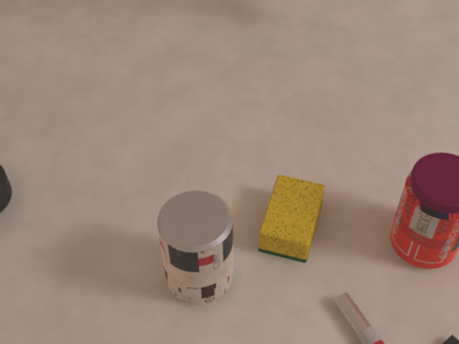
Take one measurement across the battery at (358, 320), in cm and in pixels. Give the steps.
Real size: about 1.8 cm
Endpoints: (351, 326), (365, 316)
Apparent size = sqrt((365 - 351)^2 + (326 - 316)^2) = 17 px
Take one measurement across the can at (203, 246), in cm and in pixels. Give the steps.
Real size: about 7.1 cm
Endpoints: (161, 247), (232, 246)
Apparent size = sqrt((232 - 161)^2 + (247 - 246)^2) = 71 px
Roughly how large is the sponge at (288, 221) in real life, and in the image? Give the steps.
Real size: about 9.3 cm
Endpoints: (279, 257), (300, 179)
Apparent size = sqrt((300 - 279)^2 + (257 - 179)^2) = 81 px
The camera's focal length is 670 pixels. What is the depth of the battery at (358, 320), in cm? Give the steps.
Depth = focal length * real size / apparent size = 670 * 1.8 / 17 = 70.9 cm
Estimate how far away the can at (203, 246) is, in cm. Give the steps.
Depth = focal length * real size / apparent size = 670 * 7.1 / 71 = 67.0 cm
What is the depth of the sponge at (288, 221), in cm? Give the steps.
Depth = focal length * real size / apparent size = 670 * 9.3 / 81 = 76.9 cm
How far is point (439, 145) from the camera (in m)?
0.858
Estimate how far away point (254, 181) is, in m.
0.823
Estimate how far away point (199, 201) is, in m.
0.667
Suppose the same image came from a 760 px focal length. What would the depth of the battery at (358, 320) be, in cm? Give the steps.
Depth = focal length * real size / apparent size = 760 * 1.8 / 17 = 80.5 cm
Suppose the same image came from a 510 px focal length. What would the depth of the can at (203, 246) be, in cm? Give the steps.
Depth = focal length * real size / apparent size = 510 * 7.1 / 71 = 51.0 cm
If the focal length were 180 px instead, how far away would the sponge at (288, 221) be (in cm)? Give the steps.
Depth = focal length * real size / apparent size = 180 * 9.3 / 81 = 20.7 cm
